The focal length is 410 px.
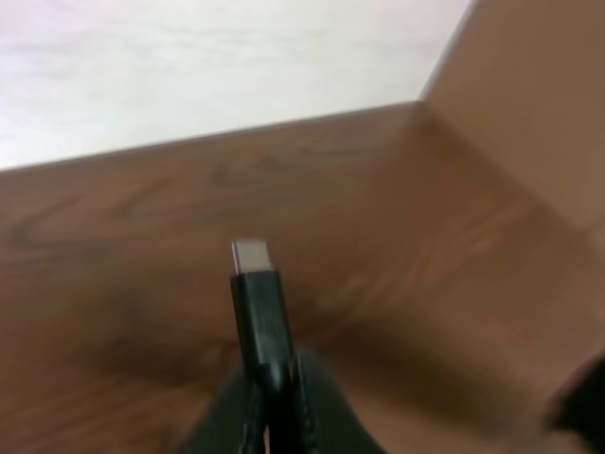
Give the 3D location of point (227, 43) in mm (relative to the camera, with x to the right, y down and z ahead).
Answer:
(-96, -234, 516)

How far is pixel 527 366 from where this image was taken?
1.629 feet

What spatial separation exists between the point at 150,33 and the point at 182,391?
0.38 meters

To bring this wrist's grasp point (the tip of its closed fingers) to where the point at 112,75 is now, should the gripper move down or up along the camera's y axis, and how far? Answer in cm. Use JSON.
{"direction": "up", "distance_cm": 20.6}

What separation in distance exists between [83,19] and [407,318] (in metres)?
0.47

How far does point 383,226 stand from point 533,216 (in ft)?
1.07

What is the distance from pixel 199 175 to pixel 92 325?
24.5cm

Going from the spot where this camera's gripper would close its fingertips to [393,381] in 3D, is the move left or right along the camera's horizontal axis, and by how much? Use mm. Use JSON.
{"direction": "right", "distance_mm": 99}

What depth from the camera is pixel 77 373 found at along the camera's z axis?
334 millimetres

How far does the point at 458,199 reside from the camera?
27.55 inches

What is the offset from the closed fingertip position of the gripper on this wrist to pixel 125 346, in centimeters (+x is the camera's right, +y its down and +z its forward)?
(-15.5, 7.4, 26.7)

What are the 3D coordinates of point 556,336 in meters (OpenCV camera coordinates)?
(0.331, 0.143, 0.548)

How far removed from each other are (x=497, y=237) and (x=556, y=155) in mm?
206

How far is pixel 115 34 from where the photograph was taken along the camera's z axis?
42.2 cm

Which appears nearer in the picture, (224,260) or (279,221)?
(224,260)

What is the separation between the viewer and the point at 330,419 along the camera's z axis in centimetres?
6.3

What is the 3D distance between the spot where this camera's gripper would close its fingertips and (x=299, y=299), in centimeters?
36.5

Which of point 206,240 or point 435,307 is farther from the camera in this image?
point 435,307

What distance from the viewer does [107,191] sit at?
47.6cm

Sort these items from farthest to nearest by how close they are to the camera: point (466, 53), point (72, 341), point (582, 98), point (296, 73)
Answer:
point (466, 53)
point (582, 98)
point (296, 73)
point (72, 341)

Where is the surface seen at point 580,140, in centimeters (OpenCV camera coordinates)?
(45.8, -14.3, 69.5)

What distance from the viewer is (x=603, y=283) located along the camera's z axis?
663 millimetres

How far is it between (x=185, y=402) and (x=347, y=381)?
158 mm

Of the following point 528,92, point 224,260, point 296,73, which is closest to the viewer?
point 224,260

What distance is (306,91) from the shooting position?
2.209 ft

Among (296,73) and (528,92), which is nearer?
(296,73)

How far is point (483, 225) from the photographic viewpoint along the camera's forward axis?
26.38 inches
